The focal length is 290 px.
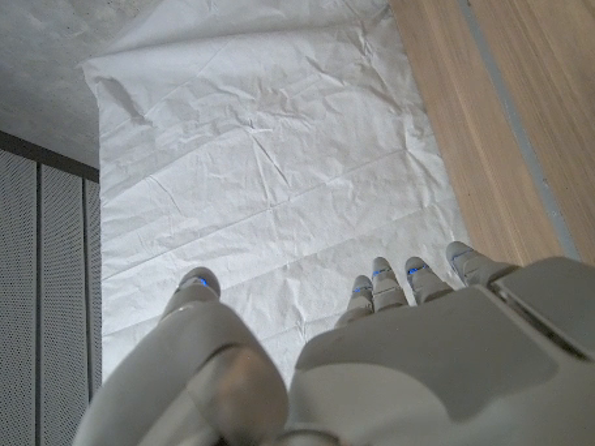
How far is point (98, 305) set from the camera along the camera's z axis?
4.622 feet

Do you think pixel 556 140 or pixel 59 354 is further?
pixel 59 354

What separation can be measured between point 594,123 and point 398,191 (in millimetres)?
370

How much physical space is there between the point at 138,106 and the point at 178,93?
0.450 ft

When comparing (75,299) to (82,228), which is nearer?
(75,299)

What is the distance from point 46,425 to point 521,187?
162.6cm

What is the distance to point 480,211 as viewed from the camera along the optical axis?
39.0 cm

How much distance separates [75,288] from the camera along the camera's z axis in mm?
1347

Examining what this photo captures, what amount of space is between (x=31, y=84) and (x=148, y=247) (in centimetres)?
90.3

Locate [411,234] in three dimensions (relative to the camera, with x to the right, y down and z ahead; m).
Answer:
(0.209, 0.019, 0.513)

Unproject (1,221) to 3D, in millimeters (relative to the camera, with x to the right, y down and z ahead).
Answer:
(-1150, -3, 1207)

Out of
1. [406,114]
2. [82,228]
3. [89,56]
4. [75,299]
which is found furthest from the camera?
[82,228]

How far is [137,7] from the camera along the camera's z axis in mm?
956

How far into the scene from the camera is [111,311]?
705 mm

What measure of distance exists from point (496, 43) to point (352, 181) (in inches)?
12.89

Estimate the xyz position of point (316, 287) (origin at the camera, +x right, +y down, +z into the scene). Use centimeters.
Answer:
(3.8, 11.5, 54.8)

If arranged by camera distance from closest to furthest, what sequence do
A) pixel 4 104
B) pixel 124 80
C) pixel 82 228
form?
pixel 124 80
pixel 4 104
pixel 82 228

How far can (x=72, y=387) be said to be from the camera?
1234 mm

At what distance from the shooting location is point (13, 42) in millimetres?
998

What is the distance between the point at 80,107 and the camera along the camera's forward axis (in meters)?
1.256

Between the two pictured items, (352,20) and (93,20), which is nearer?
(352,20)

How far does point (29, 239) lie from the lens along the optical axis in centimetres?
126.2

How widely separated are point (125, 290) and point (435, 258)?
0.685m
